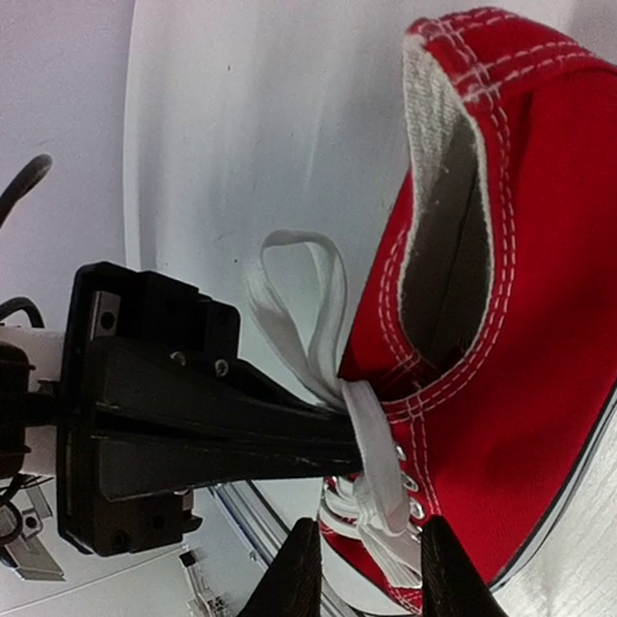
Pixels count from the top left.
- the shoe at column 543, row 234 left or right of hand: Right
- Gripper-view vertical move to the shoe at column 543, row 234: Up
- the shoe at column 543, row 234 observed depth: 8.0cm
